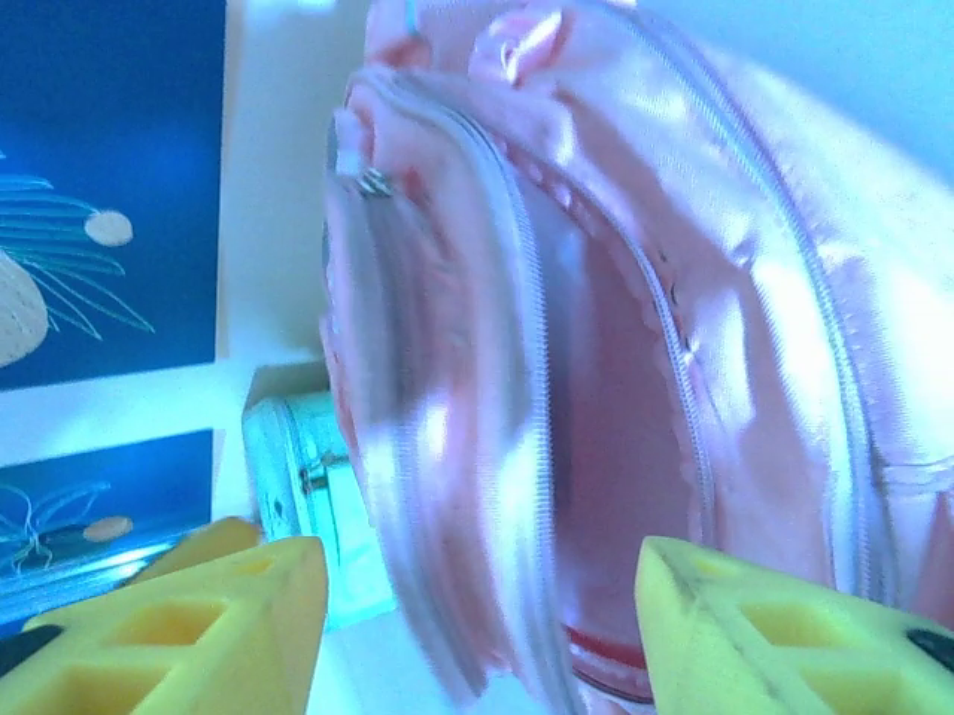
Operator: As seen in the frame, should the zip at (869, 577) be carried up or down to reach the backpack at (628, 219)?
Robot: up
Operator: Keeping the backpack at (628, 219) where it is, which way must the zip at (869, 577) be moved to reach it, right or left?
Robot: left
Operator: Does a forward translation of 10 inches carry the gripper's fingertips past the point level with the backpack at (628, 219)? True or false?
Robot: true
